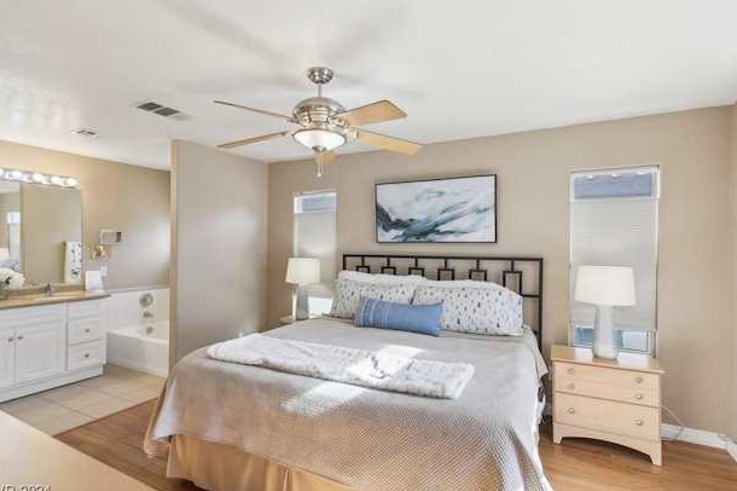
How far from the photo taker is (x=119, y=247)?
187 inches

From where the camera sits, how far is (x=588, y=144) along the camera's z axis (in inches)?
124

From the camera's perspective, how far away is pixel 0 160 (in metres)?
3.78

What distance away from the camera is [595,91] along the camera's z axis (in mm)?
2547

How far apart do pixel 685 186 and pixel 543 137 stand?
43.4 inches

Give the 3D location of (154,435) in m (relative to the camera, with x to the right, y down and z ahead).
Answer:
(-1.21, 1.07, 2.15)

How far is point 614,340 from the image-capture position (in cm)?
274

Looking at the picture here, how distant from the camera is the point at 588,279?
2727mm

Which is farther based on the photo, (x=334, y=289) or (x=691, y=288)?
(x=334, y=289)

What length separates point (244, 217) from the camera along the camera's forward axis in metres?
4.49

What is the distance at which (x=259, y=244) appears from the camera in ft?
15.4

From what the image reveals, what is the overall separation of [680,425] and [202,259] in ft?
14.4

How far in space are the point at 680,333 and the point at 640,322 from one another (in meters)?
0.25

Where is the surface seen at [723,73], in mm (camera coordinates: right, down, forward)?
(2110, -1023, 2267)

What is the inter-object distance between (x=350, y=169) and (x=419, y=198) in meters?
0.91

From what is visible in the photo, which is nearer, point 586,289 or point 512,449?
point 512,449

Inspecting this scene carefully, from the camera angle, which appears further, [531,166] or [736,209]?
[531,166]

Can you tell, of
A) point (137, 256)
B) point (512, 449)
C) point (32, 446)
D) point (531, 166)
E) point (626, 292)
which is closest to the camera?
point (32, 446)

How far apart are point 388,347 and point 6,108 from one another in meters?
3.34

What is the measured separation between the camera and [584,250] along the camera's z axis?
319cm

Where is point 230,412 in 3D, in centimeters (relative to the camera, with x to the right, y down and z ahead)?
(-73, 88, 201)

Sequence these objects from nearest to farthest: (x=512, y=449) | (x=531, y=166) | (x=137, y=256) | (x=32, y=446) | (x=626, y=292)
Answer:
(x=32, y=446)
(x=512, y=449)
(x=626, y=292)
(x=531, y=166)
(x=137, y=256)

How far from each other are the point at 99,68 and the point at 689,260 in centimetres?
418
